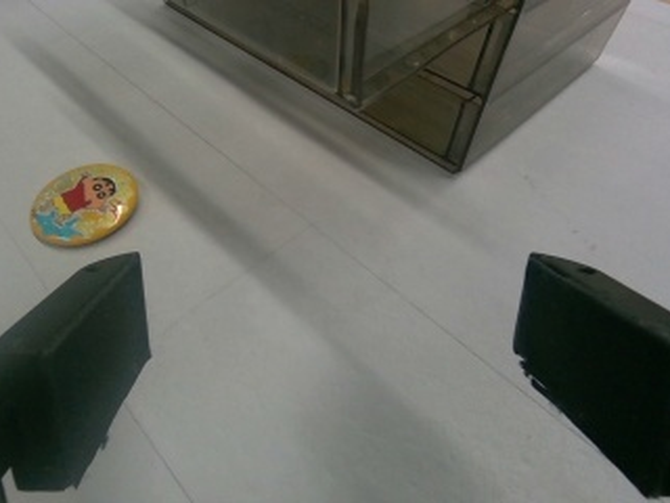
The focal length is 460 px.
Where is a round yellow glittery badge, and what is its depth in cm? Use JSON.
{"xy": [86, 204], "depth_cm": 18.2}
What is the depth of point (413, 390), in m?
0.141
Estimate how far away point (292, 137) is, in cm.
21.6
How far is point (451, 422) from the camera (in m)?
0.135
